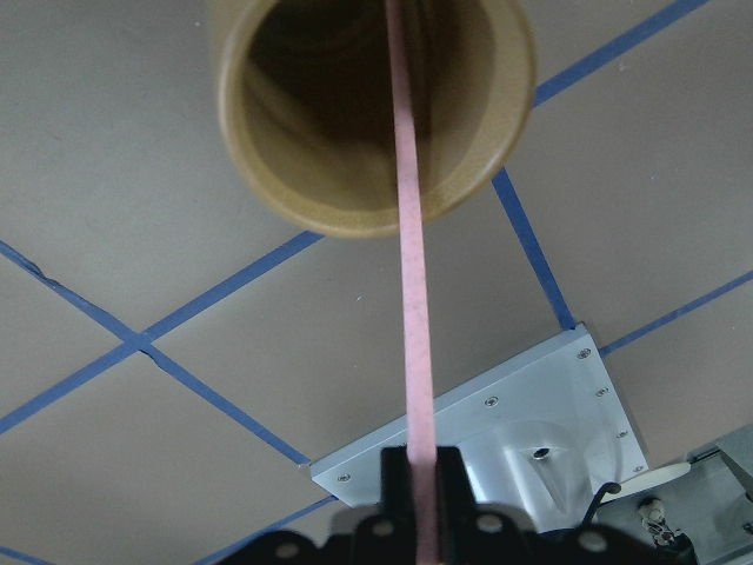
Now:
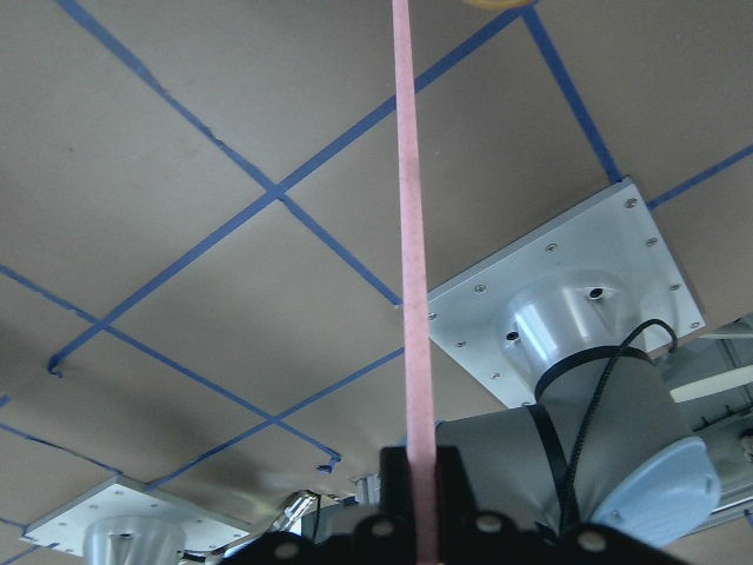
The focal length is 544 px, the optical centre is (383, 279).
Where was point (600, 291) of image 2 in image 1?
[546, 451]
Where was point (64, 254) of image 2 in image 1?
out of view
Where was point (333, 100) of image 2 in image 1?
[221, 234]
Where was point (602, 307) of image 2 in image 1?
[548, 470]
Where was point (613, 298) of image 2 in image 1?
[561, 459]
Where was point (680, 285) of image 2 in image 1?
[627, 432]
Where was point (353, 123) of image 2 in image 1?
[249, 261]
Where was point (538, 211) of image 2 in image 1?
[478, 360]
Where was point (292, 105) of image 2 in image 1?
[161, 238]
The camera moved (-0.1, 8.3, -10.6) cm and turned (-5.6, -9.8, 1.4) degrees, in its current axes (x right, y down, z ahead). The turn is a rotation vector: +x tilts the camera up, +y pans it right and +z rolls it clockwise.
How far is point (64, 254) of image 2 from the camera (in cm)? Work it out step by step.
In image 1: out of view, so can't triangulate
Depth ≈ 48.9 cm
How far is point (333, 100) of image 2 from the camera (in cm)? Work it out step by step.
In image 1: (221, 234)
Lens distortion: small
Corrected for the turn = (221, 234) rotated by (5.6, 9.8, -1.4) degrees = (315, 185)
Parallax in y = 185 − 100 = 85 px
Pixels from centre = 185 − 279 = -94 px
Depth = (focal length × move down − pixels from centre × move ahead) ÷ parallax = (544 × 8.3 − (-94) × (-10.6)) ÷ 85 = (4515.2 − 996.4) ÷ 85 = 3518.8 ÷ 85 = 41.4 cm
